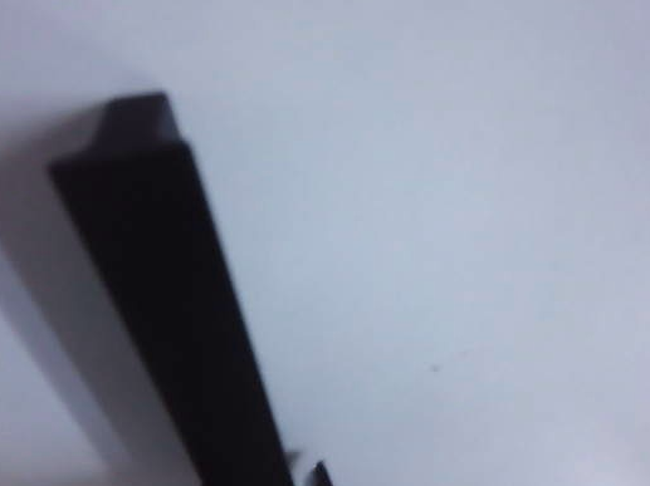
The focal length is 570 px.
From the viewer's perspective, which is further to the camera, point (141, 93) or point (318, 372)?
point (318, 372)

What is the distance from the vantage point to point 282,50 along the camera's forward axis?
0.206 feet

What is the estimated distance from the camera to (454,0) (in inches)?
2.56

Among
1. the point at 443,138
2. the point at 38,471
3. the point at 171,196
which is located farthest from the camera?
the point at 38,471

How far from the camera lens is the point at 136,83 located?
0.061 meters

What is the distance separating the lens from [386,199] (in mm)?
76

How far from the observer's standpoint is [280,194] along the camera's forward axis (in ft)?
0.237

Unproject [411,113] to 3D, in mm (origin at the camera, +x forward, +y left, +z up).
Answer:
(71, -11, 16)

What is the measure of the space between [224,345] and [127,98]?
0.094ft

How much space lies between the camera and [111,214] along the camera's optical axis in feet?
0.171

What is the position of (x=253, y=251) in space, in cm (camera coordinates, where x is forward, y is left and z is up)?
(7.7, 1.0, -0.1)

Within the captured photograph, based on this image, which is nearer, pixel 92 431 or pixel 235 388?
pixel 235 388

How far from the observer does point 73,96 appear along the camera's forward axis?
6.1cm

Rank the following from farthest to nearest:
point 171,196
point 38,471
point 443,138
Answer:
point 38,471 > point 443,138 > point 171,196

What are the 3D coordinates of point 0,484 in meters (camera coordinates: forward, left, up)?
(0.095, 0.054, -0.040)

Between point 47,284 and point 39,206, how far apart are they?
0.011 m

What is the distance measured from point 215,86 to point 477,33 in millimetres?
31

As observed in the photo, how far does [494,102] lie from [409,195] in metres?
0.016

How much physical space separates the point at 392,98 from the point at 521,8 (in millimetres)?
18

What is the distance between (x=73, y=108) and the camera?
6.1cm

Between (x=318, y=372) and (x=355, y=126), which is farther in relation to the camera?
(x=318, y=372)

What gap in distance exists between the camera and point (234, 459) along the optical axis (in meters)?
0.072

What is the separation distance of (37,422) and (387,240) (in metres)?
0.061
